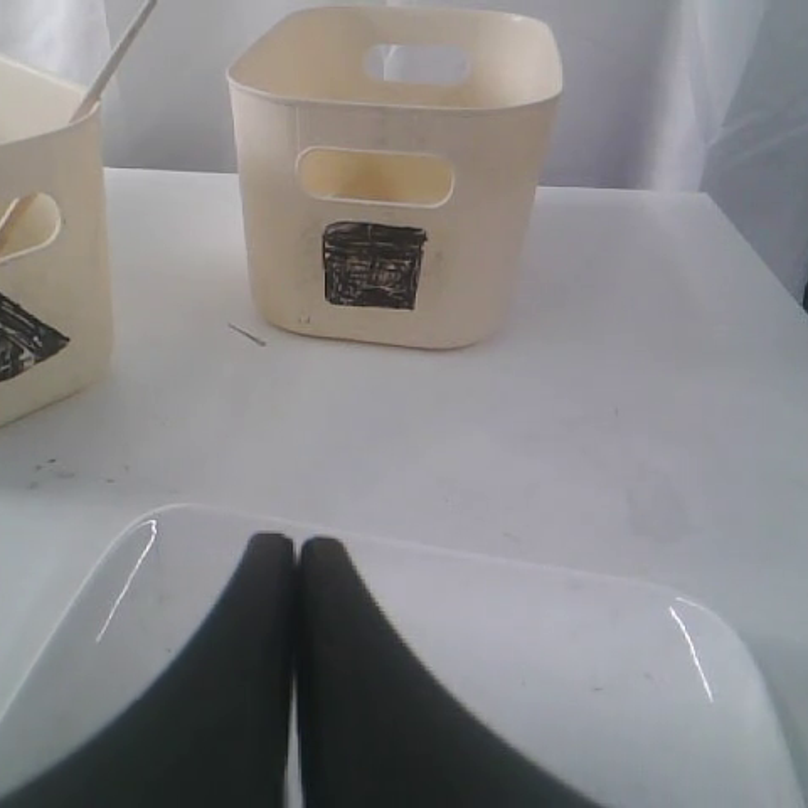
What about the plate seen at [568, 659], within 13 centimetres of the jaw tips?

no

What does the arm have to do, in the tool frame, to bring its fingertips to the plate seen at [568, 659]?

right 10.6 centimetres, down 13.9 centimetres and forward 15.6 centimetres

